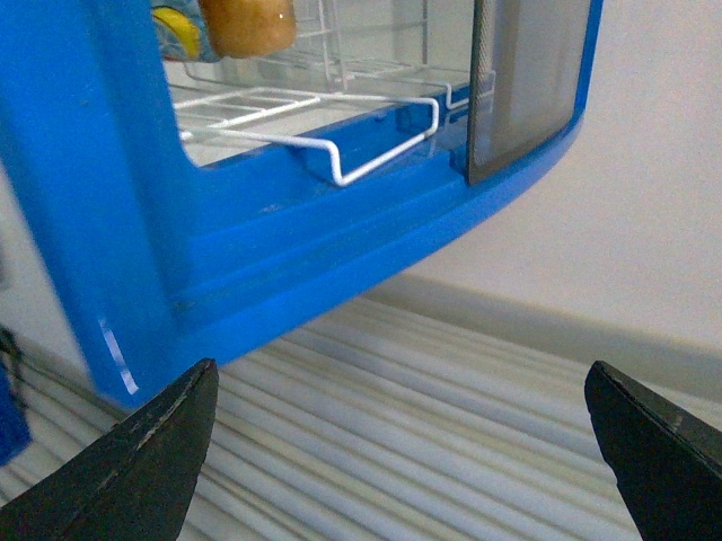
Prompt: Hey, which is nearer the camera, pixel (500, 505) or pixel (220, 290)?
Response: pixel (220, 290)

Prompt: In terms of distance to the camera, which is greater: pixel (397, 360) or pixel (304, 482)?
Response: pixel (397, 360)

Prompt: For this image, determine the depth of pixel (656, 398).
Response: approx. 8.4 cm

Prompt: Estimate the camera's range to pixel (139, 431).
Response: approx. 7.5 cm

